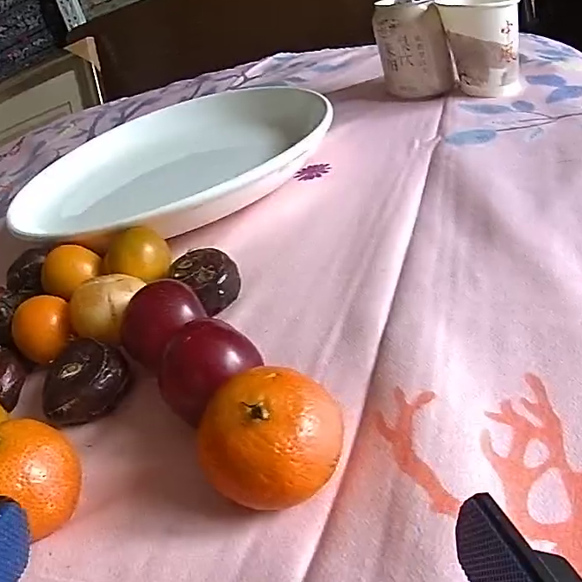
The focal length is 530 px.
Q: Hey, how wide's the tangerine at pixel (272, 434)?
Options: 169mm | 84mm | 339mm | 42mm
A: 42mm
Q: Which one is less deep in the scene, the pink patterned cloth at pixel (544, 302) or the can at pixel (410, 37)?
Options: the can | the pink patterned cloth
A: the pink patterned cloth
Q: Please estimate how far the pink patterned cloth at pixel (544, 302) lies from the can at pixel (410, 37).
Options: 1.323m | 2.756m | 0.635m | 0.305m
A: 0.305m
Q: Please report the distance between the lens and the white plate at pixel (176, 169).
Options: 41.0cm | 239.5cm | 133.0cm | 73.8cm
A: 41.0cm
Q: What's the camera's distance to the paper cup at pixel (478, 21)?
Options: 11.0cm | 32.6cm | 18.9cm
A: 32.6cm
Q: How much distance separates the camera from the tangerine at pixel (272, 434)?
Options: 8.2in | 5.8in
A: 5.8in
